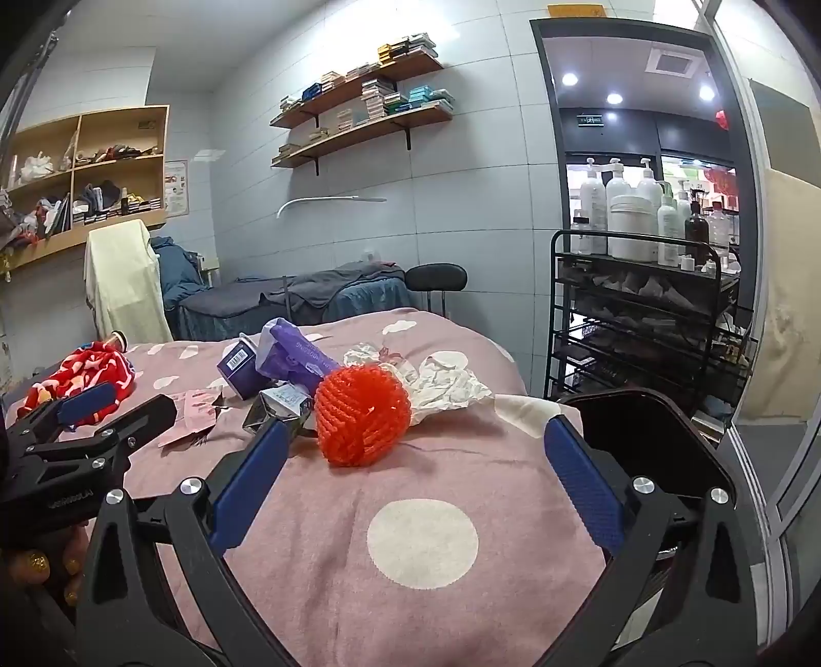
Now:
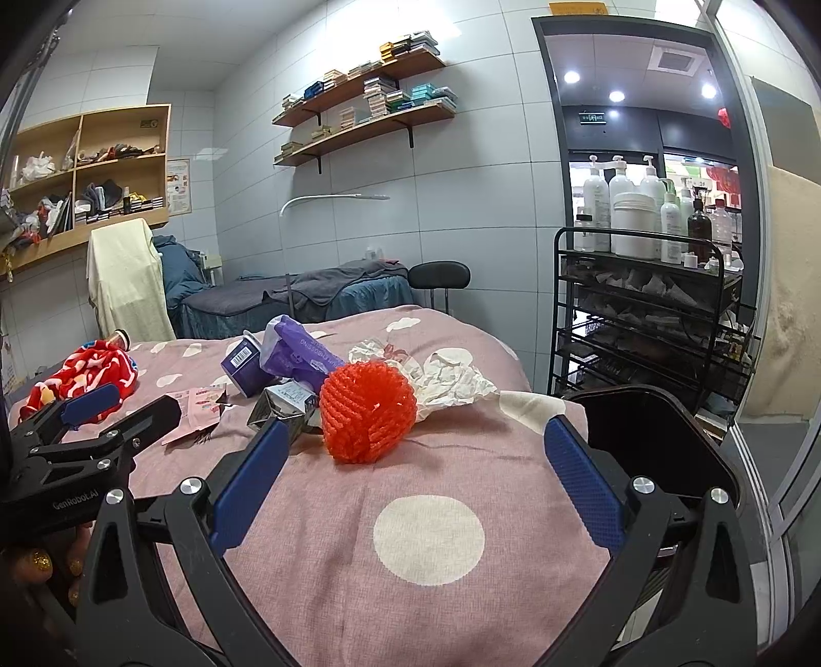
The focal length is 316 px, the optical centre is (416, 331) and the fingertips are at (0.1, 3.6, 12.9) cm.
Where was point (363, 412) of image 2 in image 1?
[357, 416]
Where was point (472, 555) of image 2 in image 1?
[466, 559]
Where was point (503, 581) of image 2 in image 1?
[496, 585]
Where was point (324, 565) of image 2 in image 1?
[317, 568]
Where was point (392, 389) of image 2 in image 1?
[386, 393]
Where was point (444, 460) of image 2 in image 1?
[438, 464]
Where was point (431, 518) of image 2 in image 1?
[425, 522]
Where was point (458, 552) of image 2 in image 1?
[451, 556]
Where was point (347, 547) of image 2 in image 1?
[341, 550]
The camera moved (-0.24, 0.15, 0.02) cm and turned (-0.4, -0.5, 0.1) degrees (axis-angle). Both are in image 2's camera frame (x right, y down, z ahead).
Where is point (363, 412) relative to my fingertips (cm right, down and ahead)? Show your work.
In image 1: (357, 416)
Lens distortion: small
Corrected for the turn = (357, 416) rotated by (0.4, 0.5, -0.1) degrees = (360, 414)
Shift in x = 360 - 363 = -3 px, too small to triangulate
Depth: about 23.0 cm
Right of the camera: about -4.0 cm
Down from the camera: about 6.1 cm
From the fingertips = (right, down, depth) - fingertips = (-4.0, 6.1, 23.0) - (0.1, 3.6, 12.9) = (-4.1, 2.5, 10.1) cm
Is that point where the fingertips would close? no
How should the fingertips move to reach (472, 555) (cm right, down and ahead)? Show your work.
In image 1: (466, 559)
Lens distortion: too large to triangulate
Depth: about 15.2 cm
Right of the camera: about 3.4 cm
Down from the camera: about 13.4 cm
From the fingertips = (right, down, depth) - fingertips = (3.4, 13.4, 15.2) - (0.1, 3.6, 12.9) = (3.3, 9.8, 2.3) cm
Is that point where the fingertips would close? no
